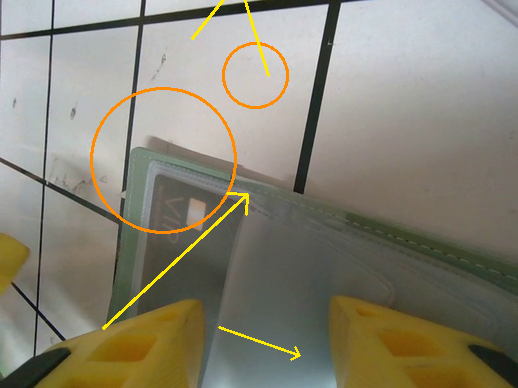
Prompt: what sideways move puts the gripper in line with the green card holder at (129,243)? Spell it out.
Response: Left by six centimetres.

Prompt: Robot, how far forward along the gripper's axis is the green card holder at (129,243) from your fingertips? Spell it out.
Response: Six centimetres.

